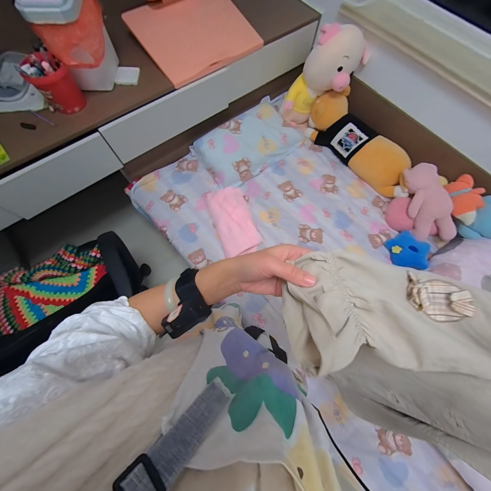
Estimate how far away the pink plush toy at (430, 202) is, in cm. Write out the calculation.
Edges: (432, 164), (443, 241)
Real size: about 34.2 cm
Size in the image = sqrt((443 - 432)^2 + (241 - 164)^2) = 78 px
Focal length: about 210 px
Distance from the camera = focal length * real size / size in the image = 210 * 34.2 / 78 = 92.1 cm
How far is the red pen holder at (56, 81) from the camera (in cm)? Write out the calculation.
Edges: (29, 54), (79, 111)
Real size: about 25.1 cm
Size in the image = sqrt((79 - 29)^2 + (111 - 54)^2) = 76 px
Distance from the camera = focal length * real size / size in the image = 210 * 25.1 / 76 = 69.4 cm
